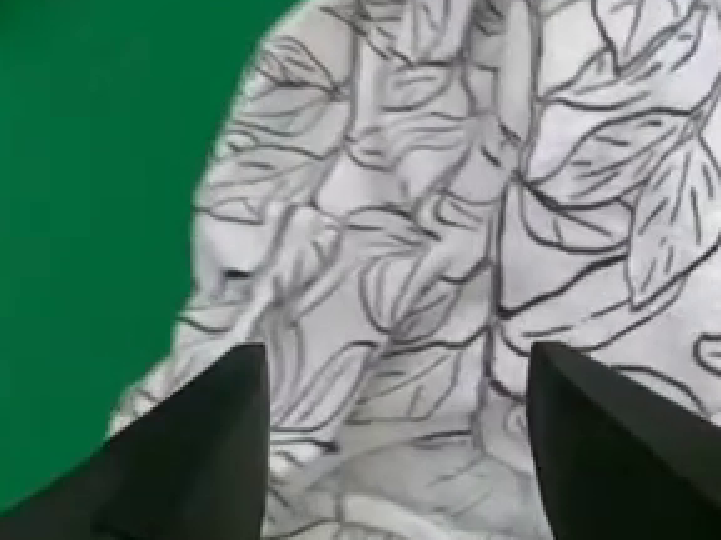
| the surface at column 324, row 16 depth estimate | 32.1 centimetres. |
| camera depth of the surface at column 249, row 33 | 34.6 centimetres. |
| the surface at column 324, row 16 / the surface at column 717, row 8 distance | 14.4 centimetres. |
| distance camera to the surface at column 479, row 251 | 23.8 centimetres. |
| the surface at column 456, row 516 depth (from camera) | 24.5 centimetres. |
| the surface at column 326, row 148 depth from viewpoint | 31.1 centimetres. |
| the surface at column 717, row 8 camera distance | 25.3 centimetres. |
